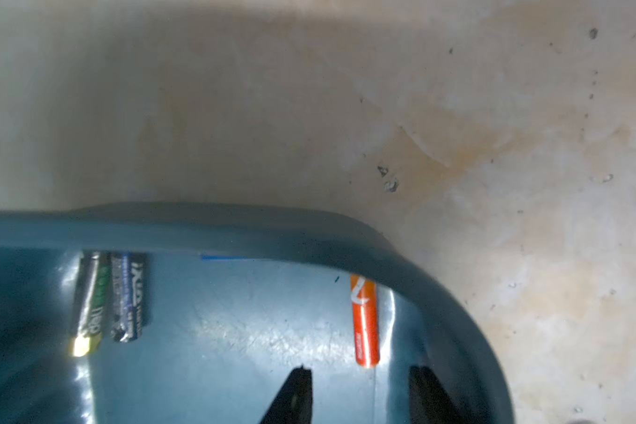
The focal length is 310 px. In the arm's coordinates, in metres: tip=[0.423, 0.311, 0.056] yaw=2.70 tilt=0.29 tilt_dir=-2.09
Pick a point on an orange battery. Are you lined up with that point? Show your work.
Orange battery: at (363, 296)
Going straight down, the gripper lands at: (356, 332)
Error right in the picture ≈ 0.002 m
Error up in the picture ≈ 0.014 m
Picture right, in the arm's axes = (cos(yaw), sin(yaw)) = (cos(2.70), sin(2.70)) = (-0.904, 0.427)
Picture up, in the arm's axes = (-sin(yaw), cos(yaw)) = (-0.427, -0.904)
Move = error right × picture right + error up × picture up = 0.002 × (-0.904, 0.427) + 0.014 × (-0.427, -0.904) = (-0.008, -0.012) m
Goal = tip + move = (0.423, 0.311) + (-0.008, -0.012) = (0.415, 0.299) m
Length of the move = √((-0.008)² + (-0.012)²) = 0.014 m
Lined up (within 0.02 m)? 0.014 < 0.02, so yes
